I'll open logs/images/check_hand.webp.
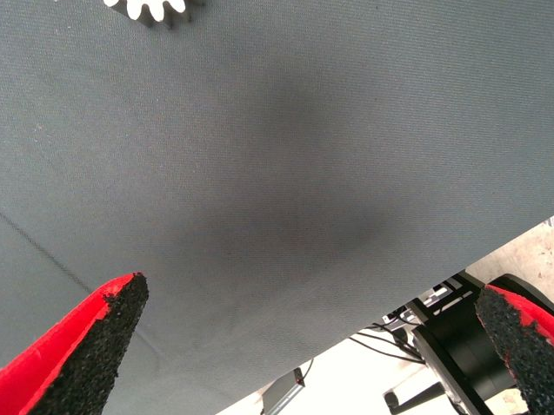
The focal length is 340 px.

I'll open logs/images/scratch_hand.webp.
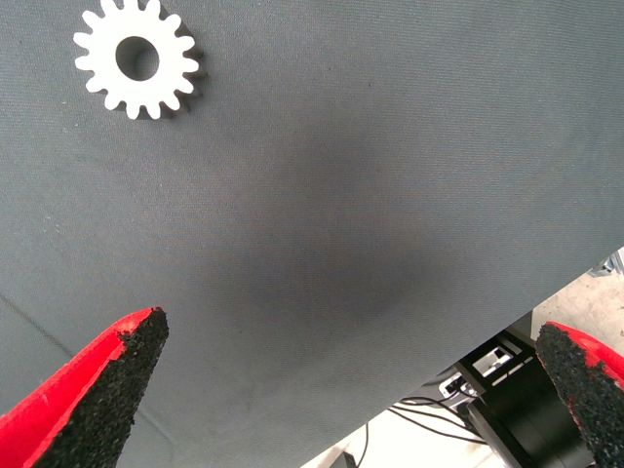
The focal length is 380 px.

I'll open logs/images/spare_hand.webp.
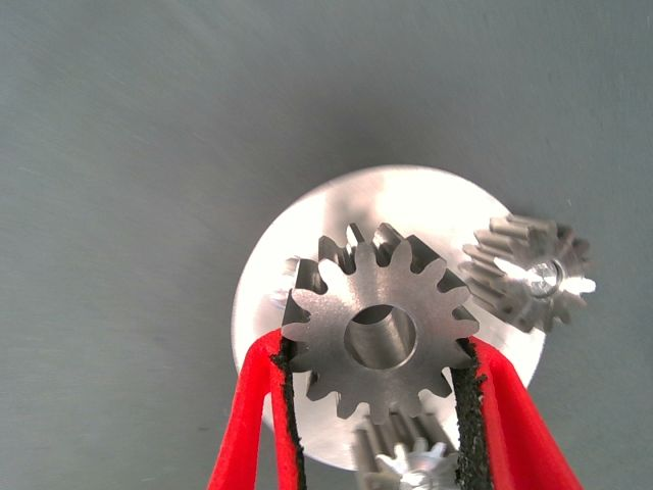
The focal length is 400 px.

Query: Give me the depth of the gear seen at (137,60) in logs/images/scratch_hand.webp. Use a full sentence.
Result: The depth at the gear seen at (137,60) in logs/images/scratch_hand.webp is 14.4 cm.
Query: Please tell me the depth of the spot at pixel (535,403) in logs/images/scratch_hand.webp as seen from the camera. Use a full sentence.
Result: The depth at the spot at pixel (535,403) in logs/images/scratch_hand.webp is 45.9 cm.
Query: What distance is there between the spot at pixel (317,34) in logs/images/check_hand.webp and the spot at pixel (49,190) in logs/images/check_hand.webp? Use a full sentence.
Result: The segment joining the spot at pixel (317,34) in logs/images/check_hand.webp and the spot at pixel (49,190) in logs/images/check_hand.webp has a length of 14.0 cm.
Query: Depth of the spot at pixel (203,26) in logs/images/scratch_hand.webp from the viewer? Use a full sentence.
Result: The depth at the spot at pixel (203,26) in logs/images/scratch_hand.webp is 15.5 cm.
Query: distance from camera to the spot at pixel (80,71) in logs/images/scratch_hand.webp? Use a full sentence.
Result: Measured from the camera, the spot at pixel (80,71) in logs/images/scratch_hand.webp is 15.2 cm away.
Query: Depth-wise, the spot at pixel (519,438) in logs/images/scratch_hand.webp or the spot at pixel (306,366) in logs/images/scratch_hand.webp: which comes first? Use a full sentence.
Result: Comparing the spot at pixel (519,438) in logs/images/scratch_hand.webp with the spot at pixel (306,366) in logs/images/scratch_hand.webp, the nearer to the camera is the spot at pixel (306,366) in logs/images/scratch_hand.webp.
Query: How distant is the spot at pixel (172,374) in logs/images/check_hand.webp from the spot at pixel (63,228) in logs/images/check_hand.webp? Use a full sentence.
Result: Taking depth into account, the spot at pixel (63,228) in logs/images/check_hand.webp and the spot at pixel (172,374) in logs/images/check_hand.webp are 10.9 cm apart.
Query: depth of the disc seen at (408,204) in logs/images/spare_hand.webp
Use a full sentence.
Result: The depth at the disc seen at (408,204) in logs/images/spare_hand.webp is 15.7 cm.
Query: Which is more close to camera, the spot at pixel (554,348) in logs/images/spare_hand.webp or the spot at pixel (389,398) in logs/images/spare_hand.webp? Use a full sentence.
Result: In the depth comparison of the spot at pixel (554,348) in logs/images/spare_hand.webp and the spot at pixel (389,398) in logs/images/spare_hand.webp, the closer one is the spot at pixel (389,398) in logs/images/spare_hand.webp.
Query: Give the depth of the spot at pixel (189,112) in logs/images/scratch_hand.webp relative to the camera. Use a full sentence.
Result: The spot at pixel (189,112) in logs/images/scratch_hand.webp is at a depth of 16.3 cm.
